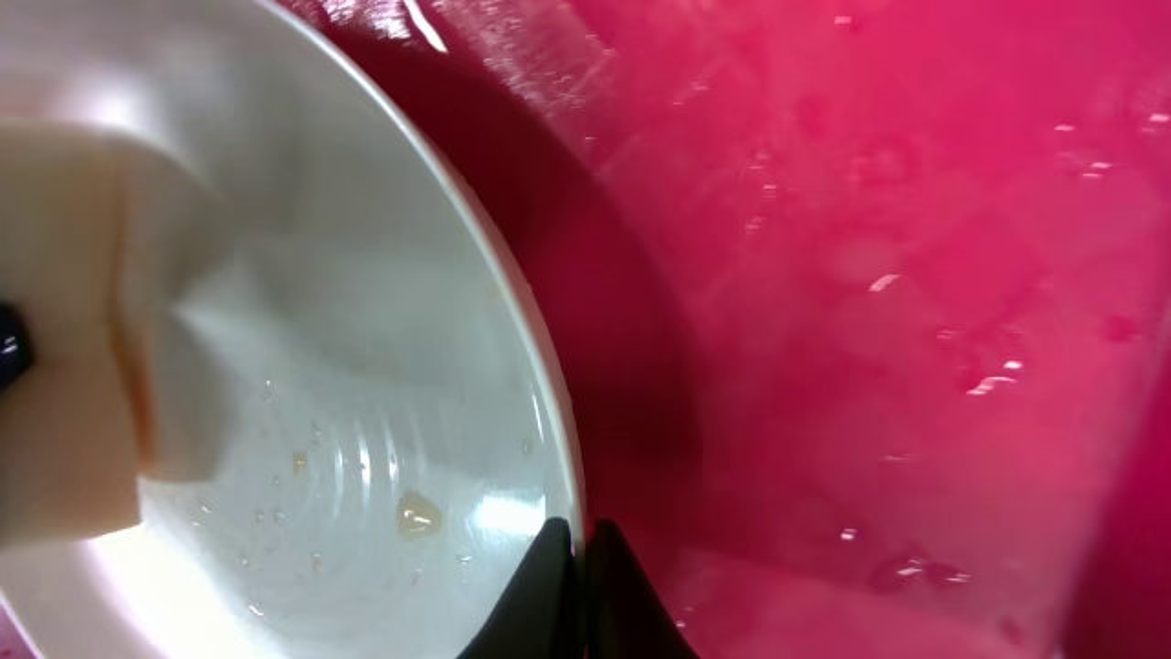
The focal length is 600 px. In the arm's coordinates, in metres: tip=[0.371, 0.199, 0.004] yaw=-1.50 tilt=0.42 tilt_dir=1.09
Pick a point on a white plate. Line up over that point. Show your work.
White plate: at (359, 387)
Going straight down, the gripper lands at: (603, 509)
Offset right in the picture ≈ -0.047 m
Offset up in the picture ≈ 0.019 m
Picture right, in the arm's axes = (cos(yaw), sin(yaw)) = (cos(-1.50), sin(-1.50)) = (0.071, -0.997)
Picture up, in the arm's axes = (-sin(yaw), cos(yaw)) = (0.997, 0.071)
Move = offset right × picture right + offset up × picture up = -0.047 × (0.071, -0.997) + 0.019 × (0.997, 0.071) = (0.016, 0.048) m
New position = tip + move = (0.371, 0.199) + (0.016, 0.048) = (0.387, 0.247) m
Length of the move = √(0.016² + 0.048²) = 0.051 m
Lined up to begin with (within 0.02 m)? 0.051 ≥ 0.02, so no
